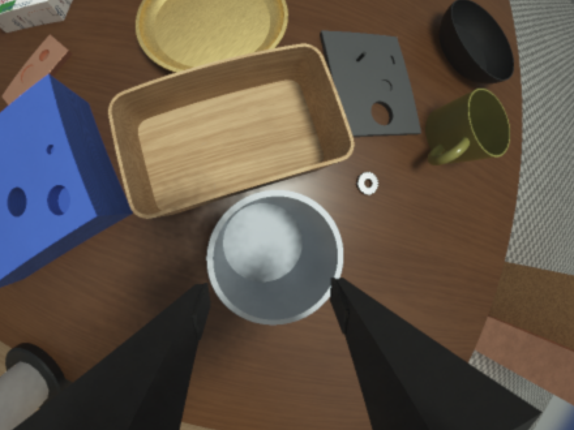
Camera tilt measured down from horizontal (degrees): 79
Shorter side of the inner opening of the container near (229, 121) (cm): 9.3
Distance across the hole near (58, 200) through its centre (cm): 2.2
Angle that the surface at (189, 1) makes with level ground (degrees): 0
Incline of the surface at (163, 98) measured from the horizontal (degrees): 90
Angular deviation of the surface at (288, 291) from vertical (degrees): 3
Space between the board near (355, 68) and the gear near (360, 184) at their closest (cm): 3.7
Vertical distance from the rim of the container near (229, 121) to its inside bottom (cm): 6.6
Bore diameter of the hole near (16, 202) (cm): 2.4
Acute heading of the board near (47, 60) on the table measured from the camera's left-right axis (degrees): 50
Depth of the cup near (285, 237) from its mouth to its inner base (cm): 8.5
